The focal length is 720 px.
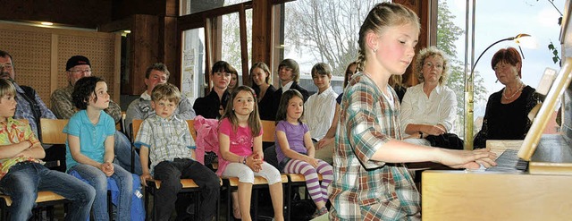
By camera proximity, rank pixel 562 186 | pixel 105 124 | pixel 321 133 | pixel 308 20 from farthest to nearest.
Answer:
pixel 308 20 > pixel 321 133 > pixel 105 124 > pixel 562 186

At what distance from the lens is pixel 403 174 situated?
1756 mm

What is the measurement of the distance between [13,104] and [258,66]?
2718 mm

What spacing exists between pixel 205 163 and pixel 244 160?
0.64 metres

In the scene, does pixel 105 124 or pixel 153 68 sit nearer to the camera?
pixel 105 124

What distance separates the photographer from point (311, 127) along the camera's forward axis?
5.92m

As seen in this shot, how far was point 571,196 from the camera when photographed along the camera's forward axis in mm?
1110

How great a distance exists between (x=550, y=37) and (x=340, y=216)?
142 inches

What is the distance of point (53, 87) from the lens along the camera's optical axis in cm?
911

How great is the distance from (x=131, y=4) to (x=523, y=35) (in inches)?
311

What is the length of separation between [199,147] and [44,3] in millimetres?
7249

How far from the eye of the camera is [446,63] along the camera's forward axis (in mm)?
5055

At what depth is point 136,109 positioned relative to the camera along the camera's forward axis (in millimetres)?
5449

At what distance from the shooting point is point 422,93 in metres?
5.02

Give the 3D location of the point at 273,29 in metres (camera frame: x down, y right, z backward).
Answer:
(-0.89, -0.14, -7.82)

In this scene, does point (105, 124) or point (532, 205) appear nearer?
point (532, 205)

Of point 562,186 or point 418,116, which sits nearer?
point 562,186

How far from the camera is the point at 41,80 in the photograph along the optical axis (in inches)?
357

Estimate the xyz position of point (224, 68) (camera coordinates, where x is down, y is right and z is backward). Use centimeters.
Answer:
(-37, -53, -625)

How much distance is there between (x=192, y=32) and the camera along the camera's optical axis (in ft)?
31.4

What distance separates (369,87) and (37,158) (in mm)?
2808

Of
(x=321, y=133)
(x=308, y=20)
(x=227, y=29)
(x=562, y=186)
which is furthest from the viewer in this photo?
(x=227, y=29)

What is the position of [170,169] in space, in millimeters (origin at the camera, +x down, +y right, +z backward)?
(366, -718, -4445)
